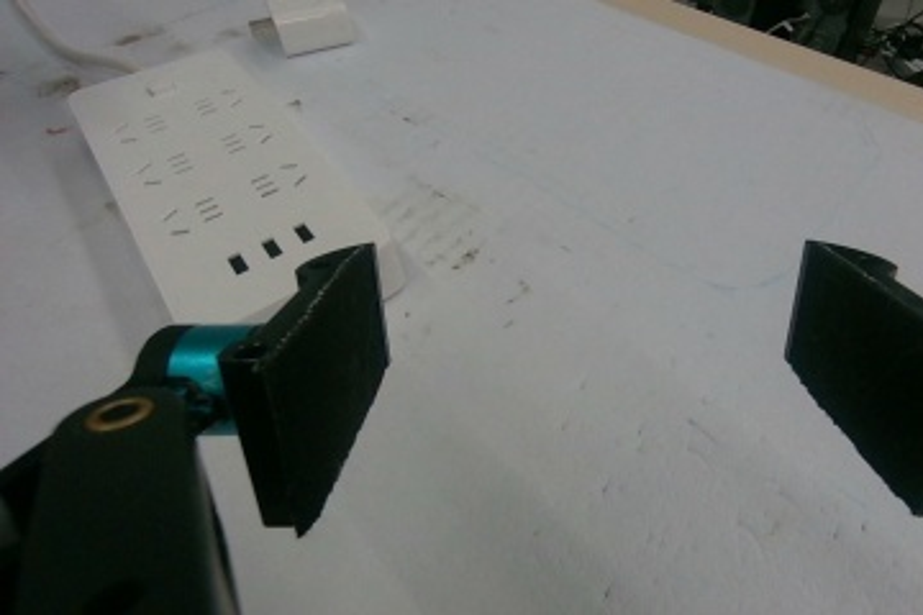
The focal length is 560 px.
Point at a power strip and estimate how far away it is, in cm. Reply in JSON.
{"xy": [239, 203], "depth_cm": 24.3}
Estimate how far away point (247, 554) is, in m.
0.179
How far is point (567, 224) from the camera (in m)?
0.276
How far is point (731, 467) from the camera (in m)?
0.196
